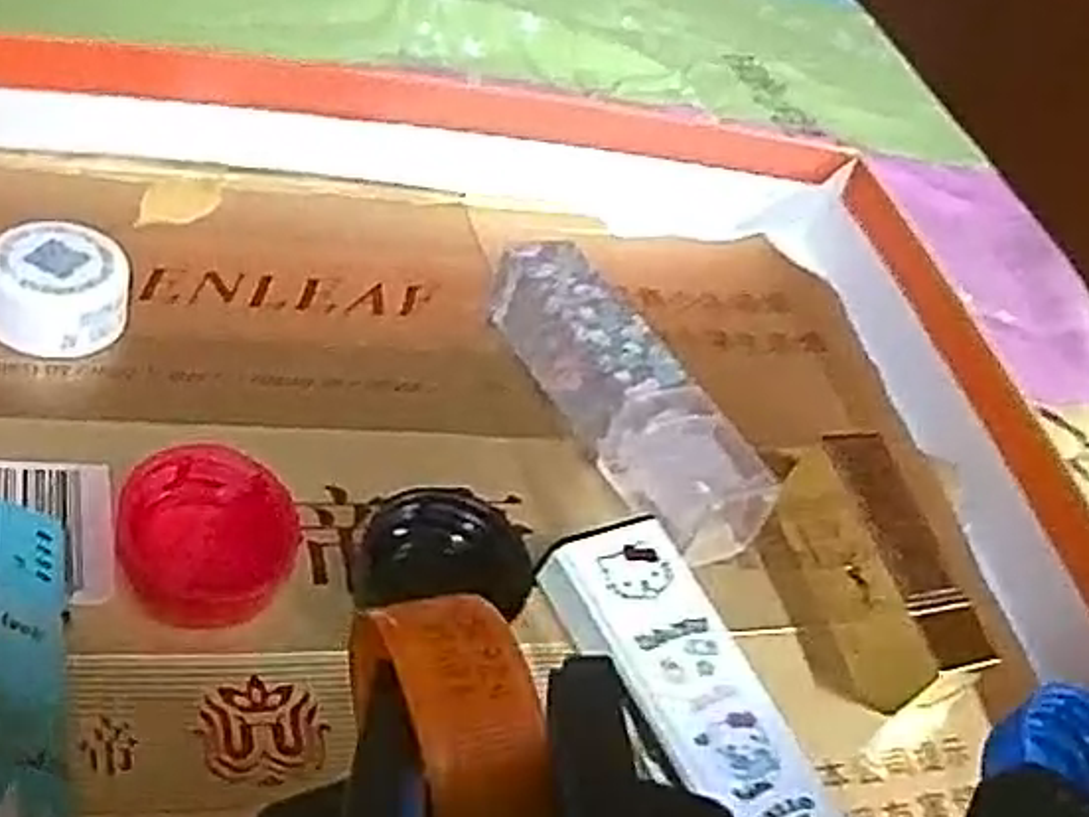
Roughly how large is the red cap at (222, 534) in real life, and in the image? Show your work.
Physical span ≈ 3.1 cm
Edges: (115, 534), (300, 534)
Span in the image = 300 − 115 = 185 px
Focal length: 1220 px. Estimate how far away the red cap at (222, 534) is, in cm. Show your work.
Depth = focal length × physical span / span in the image = 1220 × 3.1 / 185 = 20.4 cm
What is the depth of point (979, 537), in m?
0.277
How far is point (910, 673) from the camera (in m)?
0.226
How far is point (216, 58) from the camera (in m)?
0.263
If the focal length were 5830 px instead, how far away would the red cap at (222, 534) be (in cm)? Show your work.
Depth = focal length × physical span / span in the image = 5830 × 3.1 / 185 = 97.7 cm
